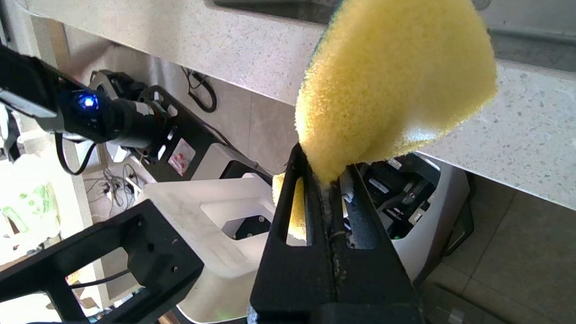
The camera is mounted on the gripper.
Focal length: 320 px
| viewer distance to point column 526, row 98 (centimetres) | 25.8 |
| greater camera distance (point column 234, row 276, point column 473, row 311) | point column 473, row 311 |
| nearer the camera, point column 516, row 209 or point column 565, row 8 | point column 565, row 8 |
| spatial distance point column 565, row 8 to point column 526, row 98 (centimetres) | 21.8 |
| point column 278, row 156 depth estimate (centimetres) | 174.6 |
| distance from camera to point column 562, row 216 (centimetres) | 102.0 |
